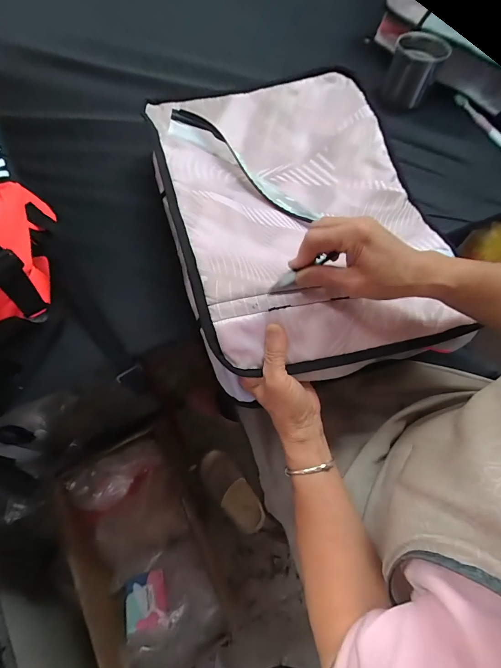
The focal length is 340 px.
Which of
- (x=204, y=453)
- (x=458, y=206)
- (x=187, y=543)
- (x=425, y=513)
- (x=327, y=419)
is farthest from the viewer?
(x=204, y=453)

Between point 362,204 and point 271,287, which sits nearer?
point 271,287

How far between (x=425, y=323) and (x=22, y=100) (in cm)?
85.4

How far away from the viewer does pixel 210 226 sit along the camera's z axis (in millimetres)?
400

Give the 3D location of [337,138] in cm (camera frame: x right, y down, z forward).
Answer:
(14.0, -31.2, 54.9)

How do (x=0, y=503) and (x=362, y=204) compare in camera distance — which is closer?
(x=362, y=204)

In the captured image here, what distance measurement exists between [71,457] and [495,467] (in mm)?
849

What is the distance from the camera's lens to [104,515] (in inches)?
31.37

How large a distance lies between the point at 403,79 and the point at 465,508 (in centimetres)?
75.4

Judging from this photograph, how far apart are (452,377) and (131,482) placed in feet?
2.262

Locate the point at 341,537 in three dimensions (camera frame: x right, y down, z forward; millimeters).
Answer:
(86, 191, 323)

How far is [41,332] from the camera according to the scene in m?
0.398

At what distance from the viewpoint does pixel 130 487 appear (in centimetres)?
80.9

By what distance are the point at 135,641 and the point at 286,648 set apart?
1.310 feet

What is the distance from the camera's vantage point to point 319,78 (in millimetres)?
588

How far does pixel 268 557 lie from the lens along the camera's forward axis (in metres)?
0.976

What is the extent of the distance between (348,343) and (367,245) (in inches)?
4.36

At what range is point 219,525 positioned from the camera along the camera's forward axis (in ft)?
3.303

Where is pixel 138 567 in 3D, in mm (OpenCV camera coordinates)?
(-273, 572, 841)

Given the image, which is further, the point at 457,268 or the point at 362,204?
the point at 362,204

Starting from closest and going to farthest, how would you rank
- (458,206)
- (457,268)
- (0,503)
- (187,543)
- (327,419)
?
(457,268) → (327,419) → (458,206) → (0,503) → (187,543)

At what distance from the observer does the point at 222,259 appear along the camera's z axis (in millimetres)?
368

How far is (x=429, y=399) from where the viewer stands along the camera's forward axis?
1.521ft
